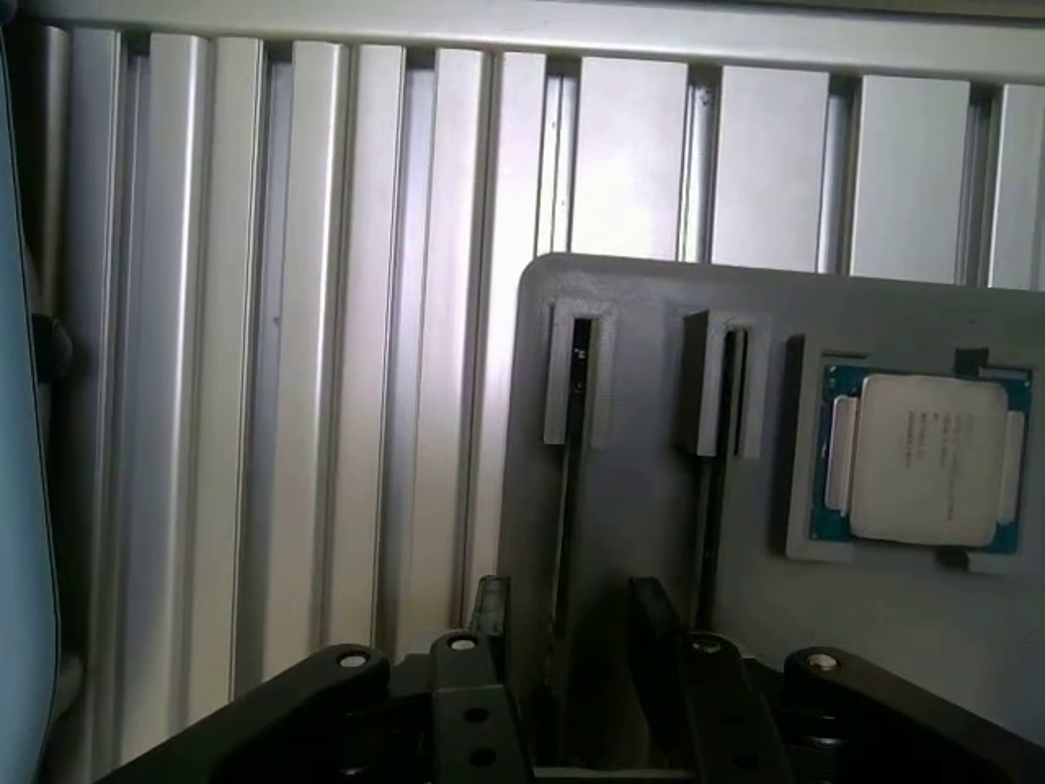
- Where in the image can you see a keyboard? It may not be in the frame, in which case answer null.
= null
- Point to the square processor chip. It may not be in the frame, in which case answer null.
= (924, 459)
